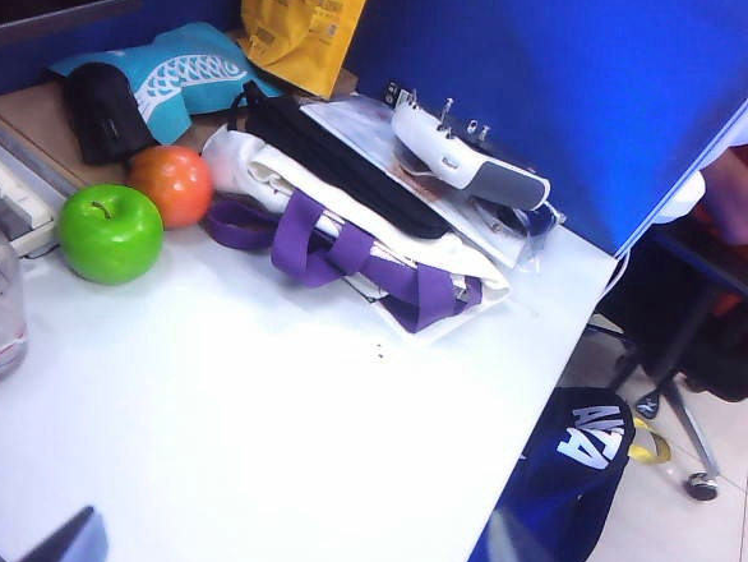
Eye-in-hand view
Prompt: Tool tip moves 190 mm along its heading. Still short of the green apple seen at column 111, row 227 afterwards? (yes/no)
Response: Yes

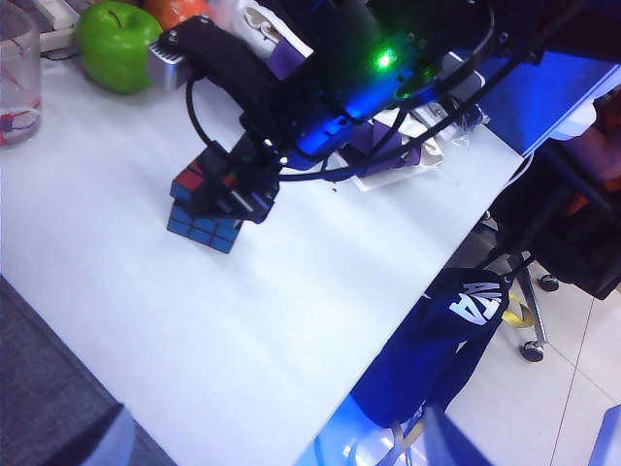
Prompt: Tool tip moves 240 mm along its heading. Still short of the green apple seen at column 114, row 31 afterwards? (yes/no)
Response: Yes

